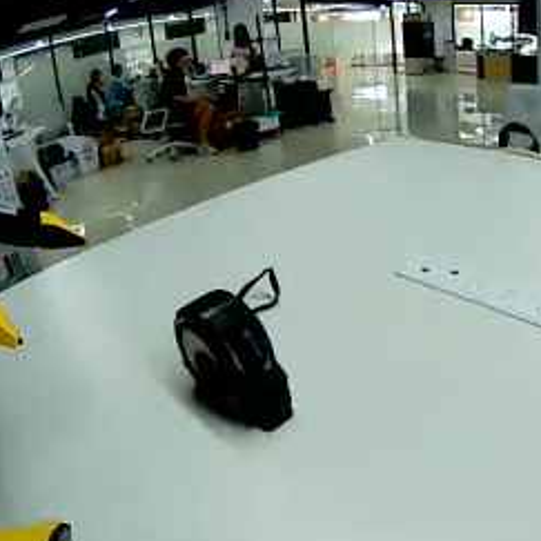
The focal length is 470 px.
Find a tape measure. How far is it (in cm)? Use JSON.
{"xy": [234, 357], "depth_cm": 31.9}
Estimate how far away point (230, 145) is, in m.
4.37
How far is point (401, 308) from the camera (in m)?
0.46
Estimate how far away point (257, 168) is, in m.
3.74
